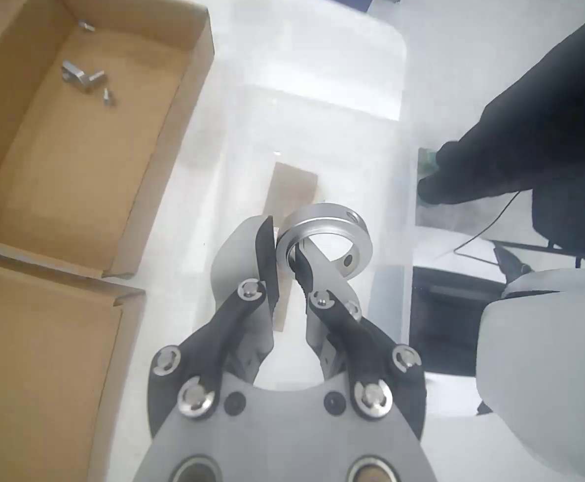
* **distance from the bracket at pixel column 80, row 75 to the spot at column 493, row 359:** 629 millimetres
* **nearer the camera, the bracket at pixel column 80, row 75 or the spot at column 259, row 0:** the bracket at pixel column 80, row 75
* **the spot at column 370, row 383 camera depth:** 62 millimetres
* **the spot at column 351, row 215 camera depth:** 125 millimetres
